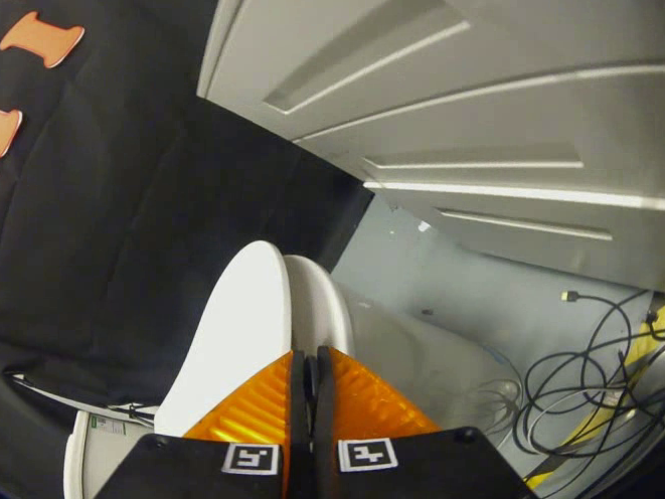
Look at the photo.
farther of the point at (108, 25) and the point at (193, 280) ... the point at (193, 280)
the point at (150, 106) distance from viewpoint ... 72 cm
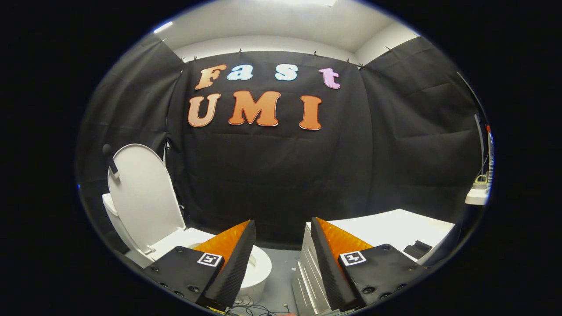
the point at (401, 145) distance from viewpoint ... 81 cm
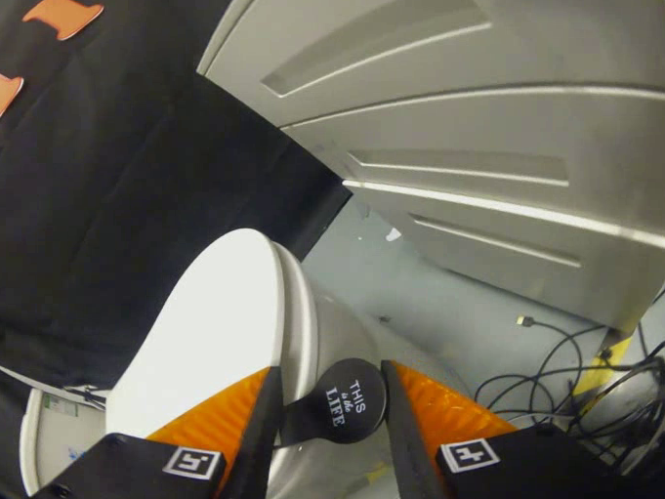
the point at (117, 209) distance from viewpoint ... 74 cm
